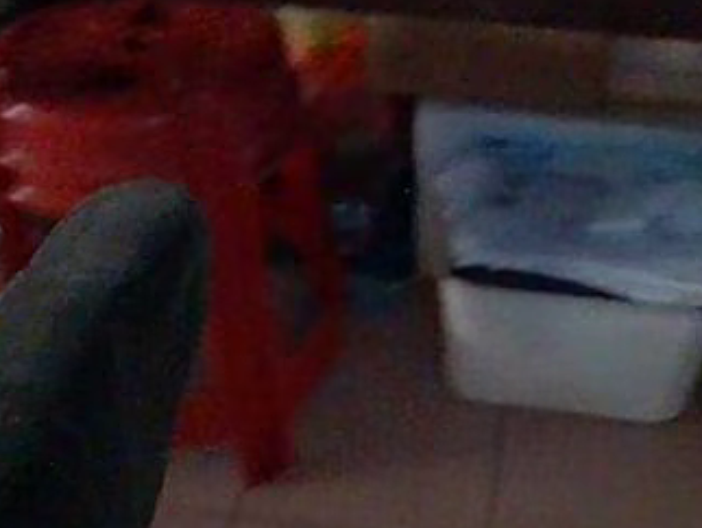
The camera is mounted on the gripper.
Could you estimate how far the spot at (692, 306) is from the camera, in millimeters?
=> It's about 887 millimeters away.
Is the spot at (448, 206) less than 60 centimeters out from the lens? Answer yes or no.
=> no
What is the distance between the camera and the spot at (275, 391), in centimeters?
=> It's about 96.5 centimeters away.
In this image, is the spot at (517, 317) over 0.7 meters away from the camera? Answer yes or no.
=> yes
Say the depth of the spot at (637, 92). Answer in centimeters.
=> Depth: 105.0 centimeters.
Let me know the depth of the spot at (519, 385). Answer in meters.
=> I'd estimate 1.047 meters.
